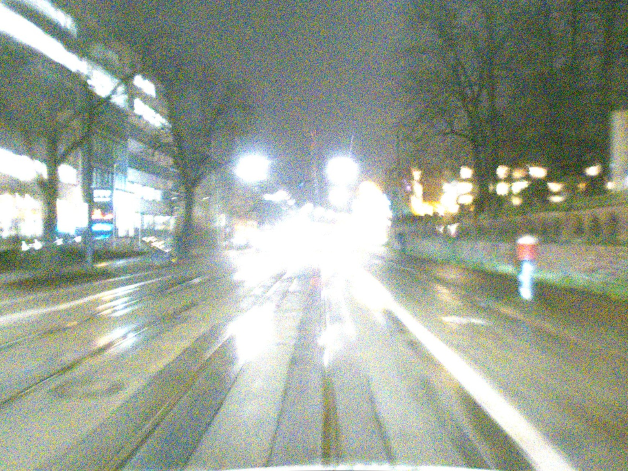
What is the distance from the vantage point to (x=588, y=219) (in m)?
15.6

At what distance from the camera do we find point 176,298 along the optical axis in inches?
620

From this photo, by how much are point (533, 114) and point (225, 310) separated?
58.7 feet

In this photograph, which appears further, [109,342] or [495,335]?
[495,335]

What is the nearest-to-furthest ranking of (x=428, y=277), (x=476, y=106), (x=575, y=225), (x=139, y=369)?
(x=139, y=369)
(x=575, y=225)
(x=428, y=277)
(x=476, y=106)

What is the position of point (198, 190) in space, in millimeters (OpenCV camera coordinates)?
(-7921, -2932, 43620)

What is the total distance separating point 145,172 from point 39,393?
73.1m

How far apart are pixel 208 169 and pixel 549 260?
29023 millimetres

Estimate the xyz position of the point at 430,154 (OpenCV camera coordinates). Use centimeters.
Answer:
(842, -558, 4534)

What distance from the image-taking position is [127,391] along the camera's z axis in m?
6.42

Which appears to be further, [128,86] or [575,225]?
[128,86]

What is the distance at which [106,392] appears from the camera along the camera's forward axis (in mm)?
6477

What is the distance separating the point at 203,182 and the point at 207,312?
104 feet

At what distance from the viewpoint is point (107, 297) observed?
53.9 ft

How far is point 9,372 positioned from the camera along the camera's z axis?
23.9 ft

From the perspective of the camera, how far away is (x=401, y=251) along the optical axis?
153 ft

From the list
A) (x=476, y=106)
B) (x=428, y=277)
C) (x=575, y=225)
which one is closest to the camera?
(x=575, y=225)

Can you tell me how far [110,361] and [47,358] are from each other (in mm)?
1115

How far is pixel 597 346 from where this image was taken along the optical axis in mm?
8988

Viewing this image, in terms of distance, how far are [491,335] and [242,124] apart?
39.4 metres

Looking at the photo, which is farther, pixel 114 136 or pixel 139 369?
pixel 114 136

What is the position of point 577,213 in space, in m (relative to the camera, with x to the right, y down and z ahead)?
(6.86, -0.56, 16.28)

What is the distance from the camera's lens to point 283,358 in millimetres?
7826
